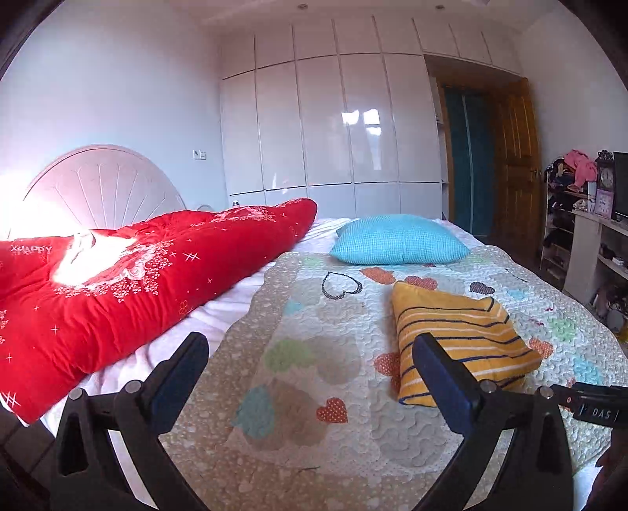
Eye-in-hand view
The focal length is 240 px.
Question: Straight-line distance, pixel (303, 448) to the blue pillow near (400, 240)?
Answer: ~23.2 inches

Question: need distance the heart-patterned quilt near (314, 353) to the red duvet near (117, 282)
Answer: ~16.9 inches

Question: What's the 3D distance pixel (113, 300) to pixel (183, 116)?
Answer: ~72.8 inches

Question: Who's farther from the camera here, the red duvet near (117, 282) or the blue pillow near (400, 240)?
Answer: the blue pillow

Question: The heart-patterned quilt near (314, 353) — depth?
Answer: ~15.4 inches

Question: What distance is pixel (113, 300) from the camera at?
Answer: ~13.9 inches

